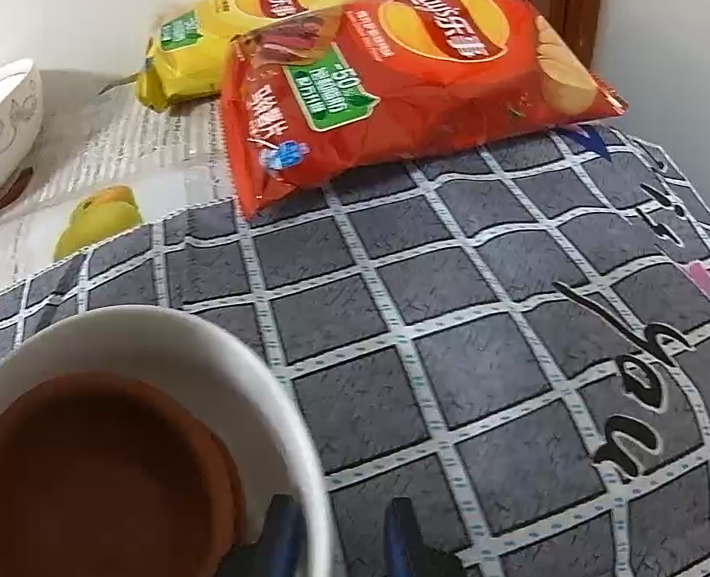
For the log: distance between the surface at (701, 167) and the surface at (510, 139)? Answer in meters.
0.211 metres

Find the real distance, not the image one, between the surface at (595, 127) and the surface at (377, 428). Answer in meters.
0.213 metres

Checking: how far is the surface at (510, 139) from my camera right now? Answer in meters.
0.241 metres

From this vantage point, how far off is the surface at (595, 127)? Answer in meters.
0.241 metres

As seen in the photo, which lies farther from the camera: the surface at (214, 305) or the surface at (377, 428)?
the surface at (214, 305)

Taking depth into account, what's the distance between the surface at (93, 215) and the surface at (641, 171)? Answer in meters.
0.291 metres

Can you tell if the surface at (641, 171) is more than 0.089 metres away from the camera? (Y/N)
Y

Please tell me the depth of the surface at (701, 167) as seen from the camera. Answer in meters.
0.311 metres

